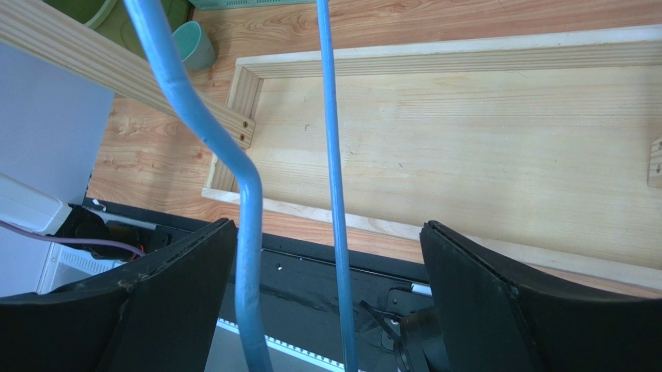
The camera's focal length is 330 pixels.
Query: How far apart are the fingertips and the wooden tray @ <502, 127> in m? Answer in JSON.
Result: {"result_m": 0.325}
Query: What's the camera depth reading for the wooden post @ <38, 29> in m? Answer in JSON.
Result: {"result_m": 0.297}
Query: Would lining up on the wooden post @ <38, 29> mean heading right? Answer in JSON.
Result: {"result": false}
